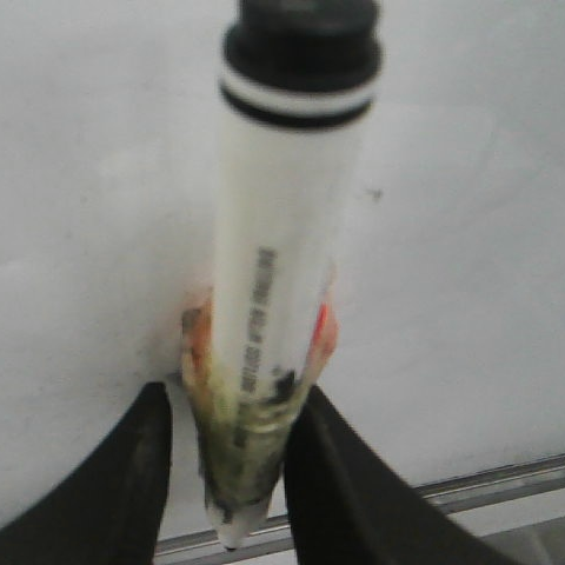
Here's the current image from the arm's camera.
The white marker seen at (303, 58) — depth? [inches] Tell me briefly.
The white marker seen at (303, 58) lies at roughly 2 inches from the camera.
